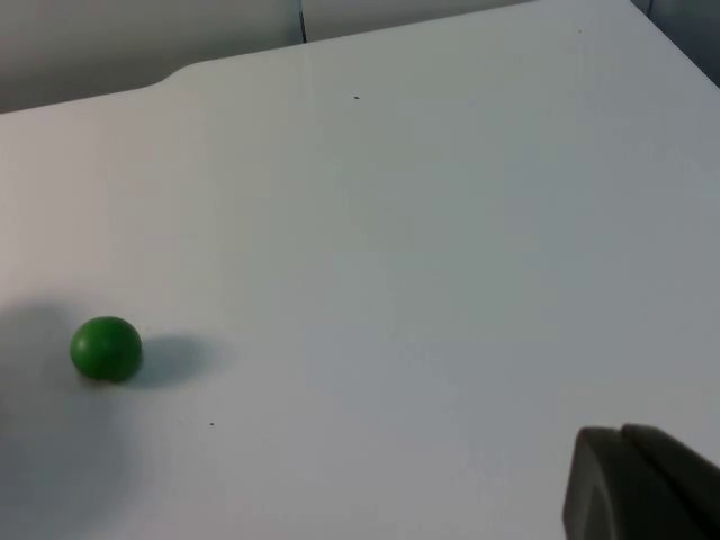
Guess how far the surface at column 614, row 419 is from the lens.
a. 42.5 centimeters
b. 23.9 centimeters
a. 42.5 centimeters
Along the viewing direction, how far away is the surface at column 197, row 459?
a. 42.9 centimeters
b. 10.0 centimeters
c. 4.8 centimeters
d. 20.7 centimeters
a. 42.9 centimeters
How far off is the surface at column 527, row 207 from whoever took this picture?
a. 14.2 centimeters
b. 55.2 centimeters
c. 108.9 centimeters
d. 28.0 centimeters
b. 55.2 centimeters
